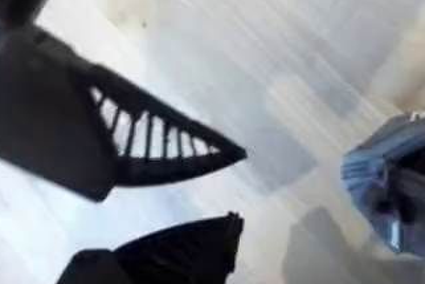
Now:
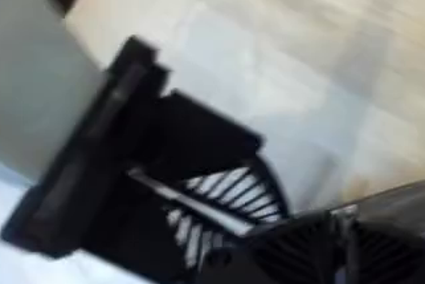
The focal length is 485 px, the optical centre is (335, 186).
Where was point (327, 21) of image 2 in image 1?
out of view
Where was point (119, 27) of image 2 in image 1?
out of view
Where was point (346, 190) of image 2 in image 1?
out of view
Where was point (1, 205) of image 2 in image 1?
hidden
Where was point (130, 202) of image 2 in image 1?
moved
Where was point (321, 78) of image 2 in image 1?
out of view
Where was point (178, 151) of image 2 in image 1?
moved
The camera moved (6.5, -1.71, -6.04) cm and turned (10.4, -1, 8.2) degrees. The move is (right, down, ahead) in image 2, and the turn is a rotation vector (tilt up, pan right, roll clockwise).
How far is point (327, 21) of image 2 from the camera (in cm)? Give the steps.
Same point in image 1: out of view, so can't triangulate
Depth by eye ≈ 36.4 cm
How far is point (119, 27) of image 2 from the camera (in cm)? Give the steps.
Same point in image 1: out of view, so can't triangulate
Depth by eye ≈ 43.5 cm
